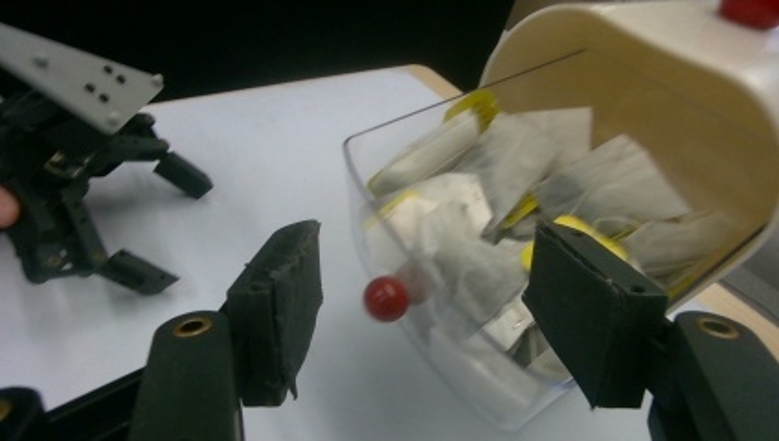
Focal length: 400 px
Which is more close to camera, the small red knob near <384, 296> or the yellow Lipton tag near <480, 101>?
the small red knob

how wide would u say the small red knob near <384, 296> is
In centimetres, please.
about 1.6 centimetres

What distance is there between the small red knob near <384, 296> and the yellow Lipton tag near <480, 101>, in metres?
about 0.102 metres

